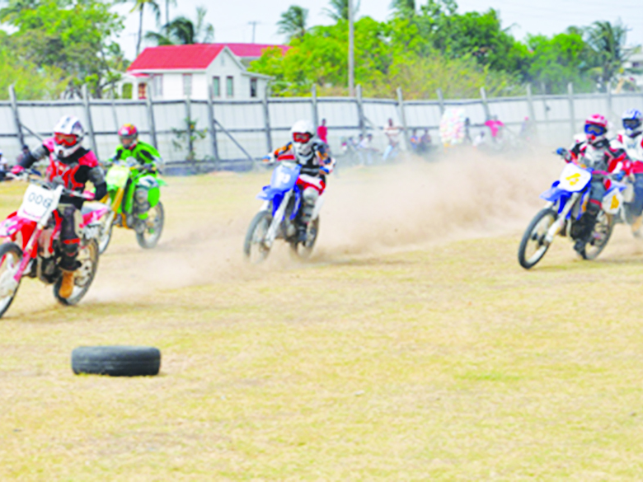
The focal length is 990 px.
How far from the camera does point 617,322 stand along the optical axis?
8571mm

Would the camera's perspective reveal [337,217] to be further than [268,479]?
Yes

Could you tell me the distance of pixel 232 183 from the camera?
2994cm

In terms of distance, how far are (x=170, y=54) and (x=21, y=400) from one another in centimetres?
7037

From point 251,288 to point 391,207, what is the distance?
335 inches

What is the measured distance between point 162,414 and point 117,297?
4609 mm

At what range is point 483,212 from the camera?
18.3 meters

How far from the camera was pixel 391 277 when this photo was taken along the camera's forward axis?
1166cm

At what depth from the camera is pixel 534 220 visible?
11657 millimetres

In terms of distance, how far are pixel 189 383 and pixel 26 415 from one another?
1.16m

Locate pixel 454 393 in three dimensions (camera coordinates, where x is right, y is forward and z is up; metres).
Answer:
(0.85, 6.27, -0.97)

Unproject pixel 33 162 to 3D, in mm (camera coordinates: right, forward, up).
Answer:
(-2730, 9335, 742)

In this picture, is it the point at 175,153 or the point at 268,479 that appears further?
the point at 175,153

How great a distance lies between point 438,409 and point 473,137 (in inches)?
1436

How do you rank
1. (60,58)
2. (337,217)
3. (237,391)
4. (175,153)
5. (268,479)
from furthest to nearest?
(60,58) > (175,153) > (337,217) > (237,391) > (268,479)

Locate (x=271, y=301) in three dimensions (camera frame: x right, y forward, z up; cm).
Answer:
(-50, 990, -61)

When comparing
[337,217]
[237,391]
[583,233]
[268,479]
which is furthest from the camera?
[337,217]

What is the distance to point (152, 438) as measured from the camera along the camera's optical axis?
209 inches

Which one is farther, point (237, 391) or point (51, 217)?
point (51, 217)

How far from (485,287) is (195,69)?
208 feet

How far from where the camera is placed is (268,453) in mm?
5058

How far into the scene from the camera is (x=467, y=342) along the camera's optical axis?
7833mm

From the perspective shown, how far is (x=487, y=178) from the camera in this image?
65.9ft
